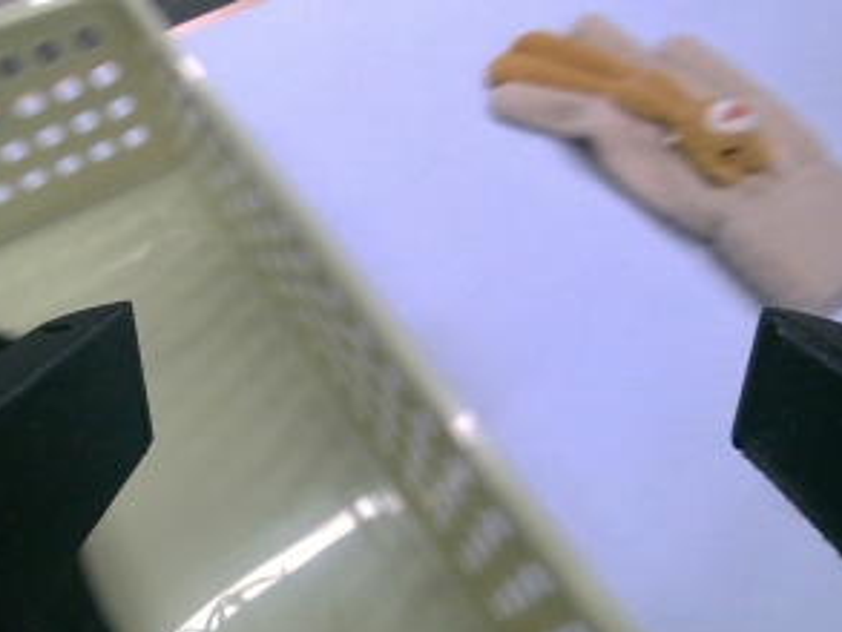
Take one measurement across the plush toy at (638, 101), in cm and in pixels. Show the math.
True size ≈ 13.5 cm
Edge pixels: (513, 46), (768, 159)
Size in pixels = √((768 − 513)² + (159 − 46)²) = 279 px
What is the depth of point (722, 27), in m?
0.346
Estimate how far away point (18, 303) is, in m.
0.251
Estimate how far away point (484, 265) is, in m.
0.266
